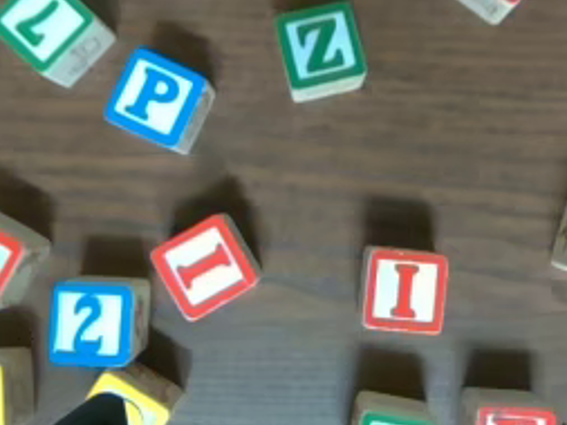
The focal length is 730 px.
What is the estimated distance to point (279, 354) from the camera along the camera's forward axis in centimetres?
30.5

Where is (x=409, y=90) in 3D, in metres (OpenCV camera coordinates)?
(0.053, -0.052, 0.302)

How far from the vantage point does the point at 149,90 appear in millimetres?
276

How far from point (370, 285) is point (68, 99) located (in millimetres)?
147

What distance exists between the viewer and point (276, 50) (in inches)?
11.98

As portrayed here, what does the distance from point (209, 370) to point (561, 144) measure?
17.5 cm

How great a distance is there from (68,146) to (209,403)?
0.398 ft

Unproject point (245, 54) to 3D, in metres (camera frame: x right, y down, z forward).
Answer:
(-0.015, -0.066, 0.305)

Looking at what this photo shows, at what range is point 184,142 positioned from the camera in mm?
284

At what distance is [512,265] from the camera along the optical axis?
0.988 feet

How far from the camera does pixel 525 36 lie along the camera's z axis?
300mm

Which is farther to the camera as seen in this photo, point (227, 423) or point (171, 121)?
point (227, 423)

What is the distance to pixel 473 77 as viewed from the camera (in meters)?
0.301

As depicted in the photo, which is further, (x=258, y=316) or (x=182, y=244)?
(x=258, y=316)

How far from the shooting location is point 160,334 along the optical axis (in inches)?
12.10

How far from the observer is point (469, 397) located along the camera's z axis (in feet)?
0.957

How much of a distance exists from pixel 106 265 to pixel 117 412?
0.220 metres

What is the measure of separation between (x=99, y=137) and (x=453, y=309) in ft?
0.537

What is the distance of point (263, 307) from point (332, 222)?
0.149 feet

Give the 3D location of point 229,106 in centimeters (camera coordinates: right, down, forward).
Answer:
(-2.2, -4.5, 30.5)

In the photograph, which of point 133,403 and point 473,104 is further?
point 473,104
